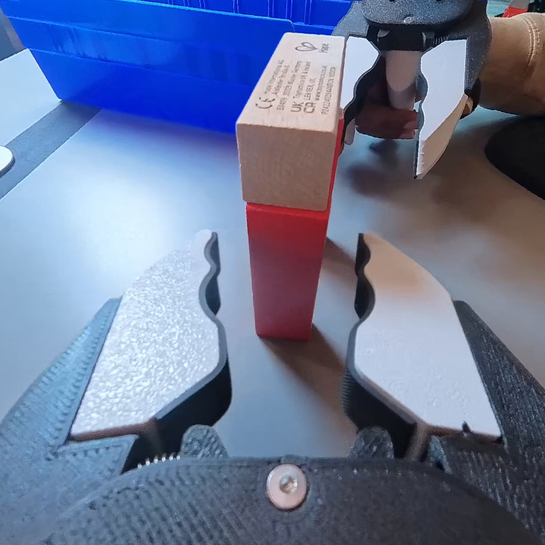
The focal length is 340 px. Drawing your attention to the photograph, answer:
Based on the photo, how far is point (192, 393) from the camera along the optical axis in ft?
0.226

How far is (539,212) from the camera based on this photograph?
250 mm

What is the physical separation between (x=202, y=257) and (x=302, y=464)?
0.071 m

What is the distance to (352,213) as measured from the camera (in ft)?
0.824

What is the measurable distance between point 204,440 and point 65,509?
0.021 meters

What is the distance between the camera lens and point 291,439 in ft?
0.505

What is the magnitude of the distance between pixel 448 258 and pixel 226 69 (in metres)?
0.234

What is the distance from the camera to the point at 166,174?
0.283 metres

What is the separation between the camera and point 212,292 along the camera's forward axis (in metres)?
0.104

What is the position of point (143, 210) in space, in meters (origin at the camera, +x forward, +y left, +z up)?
(0.254, 0.095, 0.047)

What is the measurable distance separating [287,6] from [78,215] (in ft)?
1.140

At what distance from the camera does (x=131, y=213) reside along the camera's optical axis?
0.252 m

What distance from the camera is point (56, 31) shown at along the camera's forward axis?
0.985 ft

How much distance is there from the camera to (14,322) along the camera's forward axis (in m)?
0.193

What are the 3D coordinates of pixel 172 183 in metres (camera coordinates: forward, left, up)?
(0.274, 0.080, 0.073)

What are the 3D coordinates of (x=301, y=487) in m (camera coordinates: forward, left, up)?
(0.052, -0.005, -0.032)
